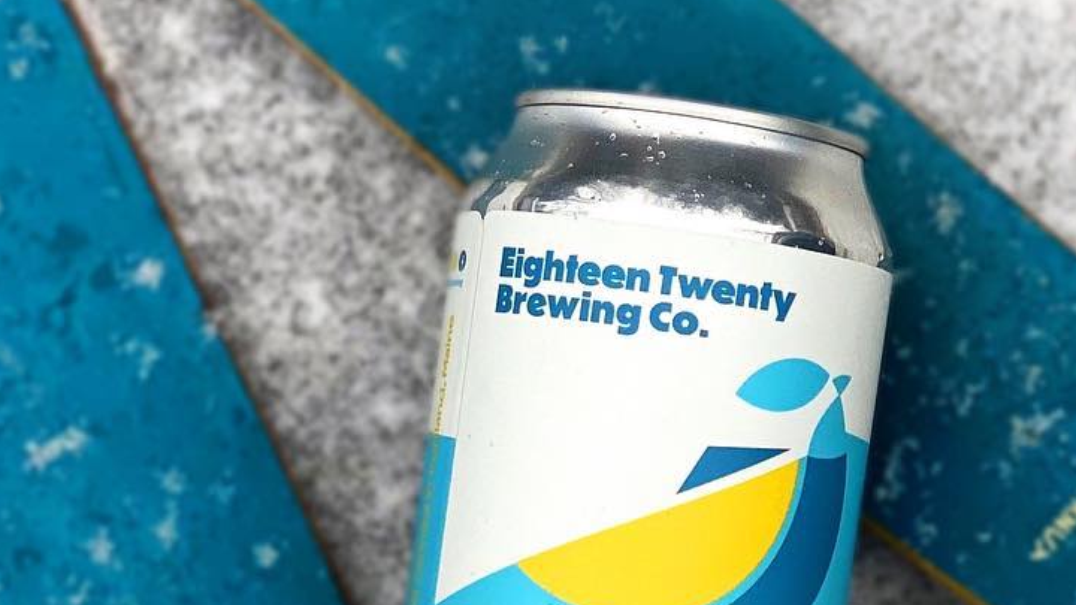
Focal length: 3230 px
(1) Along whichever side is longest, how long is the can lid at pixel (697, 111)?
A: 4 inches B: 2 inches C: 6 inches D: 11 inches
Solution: B: 2 inches
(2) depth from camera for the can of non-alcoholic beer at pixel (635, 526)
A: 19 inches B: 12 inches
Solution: A: 19 inches
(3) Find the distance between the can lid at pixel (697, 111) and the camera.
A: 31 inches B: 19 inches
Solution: B: 19 inches
